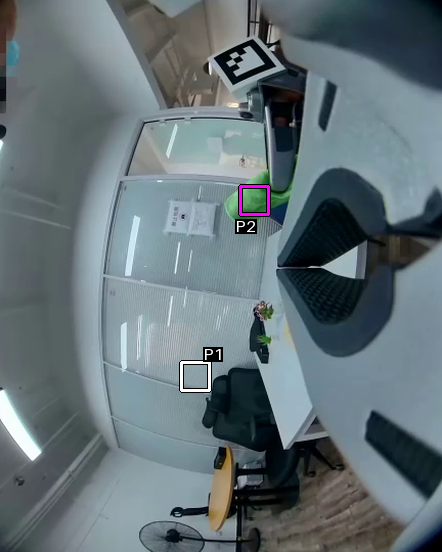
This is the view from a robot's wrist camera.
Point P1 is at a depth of 1.43 metres.
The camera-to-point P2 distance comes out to 0.19 metres.
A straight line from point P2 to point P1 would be 1.72 metres long.
